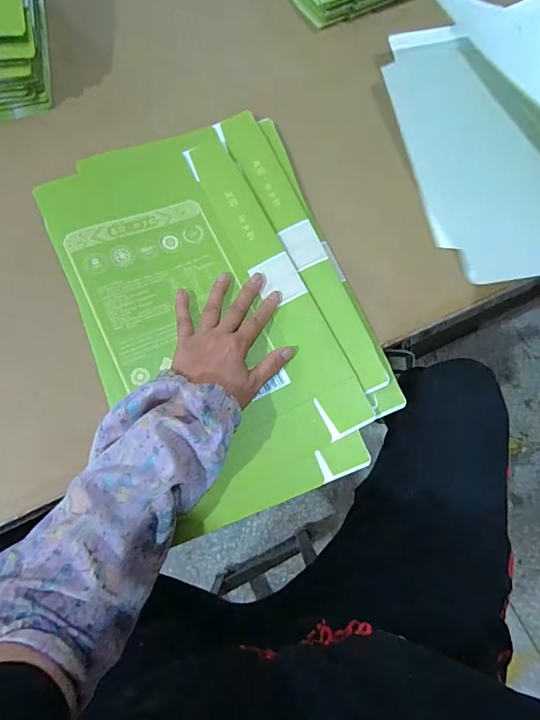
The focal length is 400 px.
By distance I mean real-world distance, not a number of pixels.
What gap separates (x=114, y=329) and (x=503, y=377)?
1176mm

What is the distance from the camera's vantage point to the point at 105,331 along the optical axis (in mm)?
406

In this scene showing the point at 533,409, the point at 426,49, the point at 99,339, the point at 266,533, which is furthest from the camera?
the point at 533,409

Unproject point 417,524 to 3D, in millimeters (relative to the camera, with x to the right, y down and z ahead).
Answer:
(145, 162, 393)

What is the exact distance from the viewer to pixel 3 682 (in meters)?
0.22

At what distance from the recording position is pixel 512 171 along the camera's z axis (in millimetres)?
556

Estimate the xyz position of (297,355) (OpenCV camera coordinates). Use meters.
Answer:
(0.029, -0.005, 0.421)

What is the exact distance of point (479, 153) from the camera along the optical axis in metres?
0.58

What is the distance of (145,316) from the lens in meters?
0.42

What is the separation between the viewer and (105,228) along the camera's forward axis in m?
0.43

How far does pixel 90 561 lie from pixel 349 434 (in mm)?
247

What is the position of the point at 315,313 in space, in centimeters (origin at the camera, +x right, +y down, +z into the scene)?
(4.9, -5.0, 43.1)

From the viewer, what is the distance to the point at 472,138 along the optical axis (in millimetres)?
576

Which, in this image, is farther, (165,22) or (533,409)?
(533,409)

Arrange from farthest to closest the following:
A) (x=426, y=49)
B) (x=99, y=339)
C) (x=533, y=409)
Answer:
(x=533, y=409) → (x=426, y=49) → (x=99, y=339)

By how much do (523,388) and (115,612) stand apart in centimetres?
124.3

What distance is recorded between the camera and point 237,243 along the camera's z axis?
17.90 inches

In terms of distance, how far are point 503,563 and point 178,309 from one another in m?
0.41

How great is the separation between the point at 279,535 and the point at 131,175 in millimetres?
930

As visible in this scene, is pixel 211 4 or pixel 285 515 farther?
pixel 285 515

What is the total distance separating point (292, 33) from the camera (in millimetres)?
580

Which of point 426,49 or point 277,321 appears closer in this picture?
point 277,321

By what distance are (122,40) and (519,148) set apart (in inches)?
22.58
